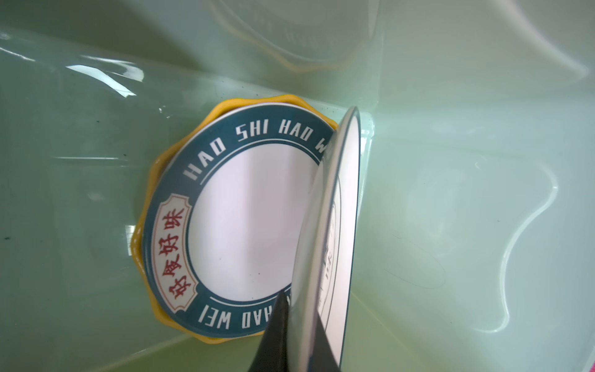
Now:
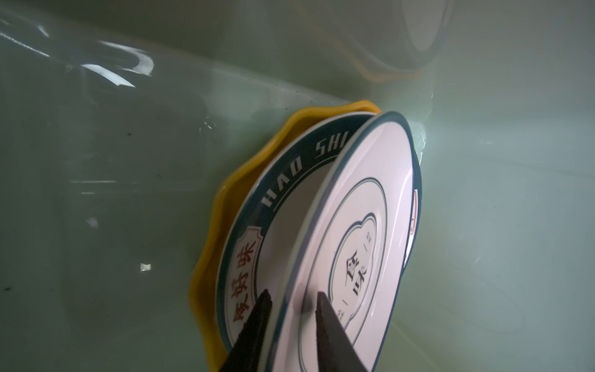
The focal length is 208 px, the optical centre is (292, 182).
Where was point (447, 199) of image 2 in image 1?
[392, 178]
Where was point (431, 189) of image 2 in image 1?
[380, 170]
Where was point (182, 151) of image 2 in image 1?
[143, 135]
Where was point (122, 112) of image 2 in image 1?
[92, 105]
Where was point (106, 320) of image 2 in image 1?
[88, 268]
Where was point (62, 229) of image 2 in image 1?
[49, 194]
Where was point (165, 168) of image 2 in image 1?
[130, 149]
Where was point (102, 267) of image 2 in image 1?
[82, 225]
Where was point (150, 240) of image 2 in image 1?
[120, 205]
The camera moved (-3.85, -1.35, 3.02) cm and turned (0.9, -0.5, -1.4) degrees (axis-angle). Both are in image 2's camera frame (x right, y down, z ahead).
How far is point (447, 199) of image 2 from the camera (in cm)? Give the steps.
In image 1: (392, 178)
Lens distortion: small
Without the rotation = (392, 178) rotated by (-0.9, 0.5, 1.4) degrees = (394, 184)
Parallax in x = 394 − 447 = -53 px
Pixels from centre = 394 − 292 = 102 px
Depth = (focal length × move right − pixels from centre × move ahead) ÷ parallax = (208 × (-3.85) − 102 × 3.02) ÷ (-53) = (-800.8 − 308.04) ÷ (-53) = -1108.84 ÷ (-53) = 20.9 cm
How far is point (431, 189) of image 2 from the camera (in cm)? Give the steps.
In image 1: (380, 170)
Lens distortion: small
Without the rotation = (380, 170) rotated by (-0.9, 0.5, 1.4) degrees = (382, 175)
Parallax in x = 382 − 431 = -49 px
Pixels from centre = 382 − 292 = 90 px
Depth = (focal length × move right − pixels from centre × move ahead) ÷ parallax = (208 × (-3.85) − 90 × 3.02) ÷ (-49) = (-800.8 − 271.8) ÷ (-49) = -1072.6 ÷ (-49) = 21.9 cm
